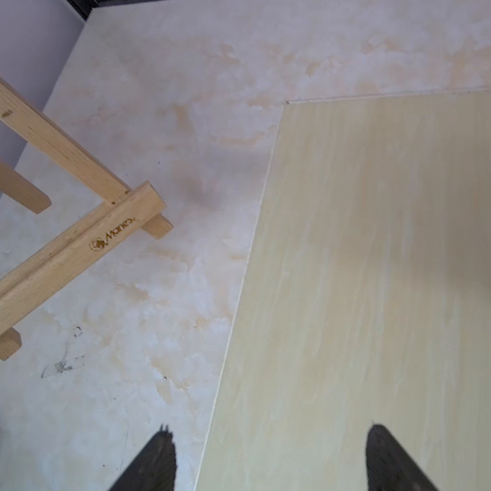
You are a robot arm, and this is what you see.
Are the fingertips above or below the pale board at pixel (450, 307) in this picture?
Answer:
The fingertips appear below the pale board at pixel (450, 307) in the picture.
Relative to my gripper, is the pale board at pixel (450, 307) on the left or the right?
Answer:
The side of the gripper that the pale board at pixel (450, 307) is on is the right.
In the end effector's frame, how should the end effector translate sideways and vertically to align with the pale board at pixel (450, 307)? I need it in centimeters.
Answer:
Aligning the claw with the pale board at pixel (450, 307) in gripper coordinates takes 13.9 centimeters right and 6.0 centimeters down.
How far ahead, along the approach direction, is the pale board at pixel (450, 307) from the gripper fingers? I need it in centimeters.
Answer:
Along where the gripper points, the separation between its tips and the pale board at pixel (450, 307) is 15.6 centimeters.
